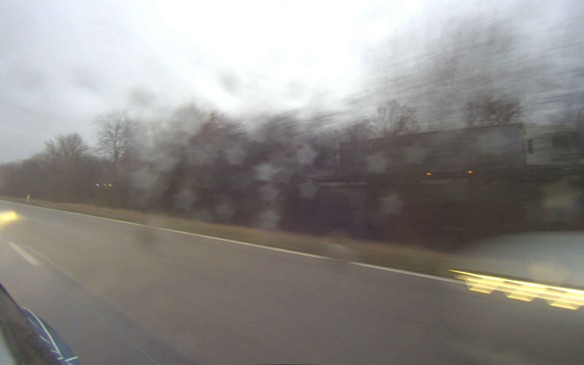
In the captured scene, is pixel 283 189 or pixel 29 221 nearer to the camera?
pixel 283 189

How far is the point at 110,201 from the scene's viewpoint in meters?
27.3

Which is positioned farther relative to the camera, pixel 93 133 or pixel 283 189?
pixel 93 133

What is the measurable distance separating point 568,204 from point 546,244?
1.24m

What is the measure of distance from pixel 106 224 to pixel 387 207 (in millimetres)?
10939

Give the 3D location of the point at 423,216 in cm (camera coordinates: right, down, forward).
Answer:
(408, 103, 908)

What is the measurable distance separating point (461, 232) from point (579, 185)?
3829 mm

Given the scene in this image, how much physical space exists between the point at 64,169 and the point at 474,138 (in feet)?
143

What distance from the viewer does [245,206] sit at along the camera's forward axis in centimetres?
1358

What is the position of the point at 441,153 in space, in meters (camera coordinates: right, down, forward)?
(4.76, -0.84, 9.37)

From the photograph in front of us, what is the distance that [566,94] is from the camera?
832 centimetres

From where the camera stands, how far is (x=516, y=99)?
845 cm

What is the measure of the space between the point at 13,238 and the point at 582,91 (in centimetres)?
1752

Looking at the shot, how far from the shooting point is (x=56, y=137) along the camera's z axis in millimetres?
59213

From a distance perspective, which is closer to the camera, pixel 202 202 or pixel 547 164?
pixel 547 164

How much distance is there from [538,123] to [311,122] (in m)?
7.49

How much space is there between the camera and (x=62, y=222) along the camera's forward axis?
13.4 meters

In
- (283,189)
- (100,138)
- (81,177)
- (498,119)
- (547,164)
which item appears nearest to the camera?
(547,164)

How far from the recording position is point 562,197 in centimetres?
743

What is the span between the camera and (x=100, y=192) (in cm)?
3340

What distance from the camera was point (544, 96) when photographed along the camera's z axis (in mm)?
8272

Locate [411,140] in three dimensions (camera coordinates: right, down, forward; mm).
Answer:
(3780, -1208, 9211)

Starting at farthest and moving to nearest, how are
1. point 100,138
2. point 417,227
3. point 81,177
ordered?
point 100,138 → point 81,177 → point 417,227
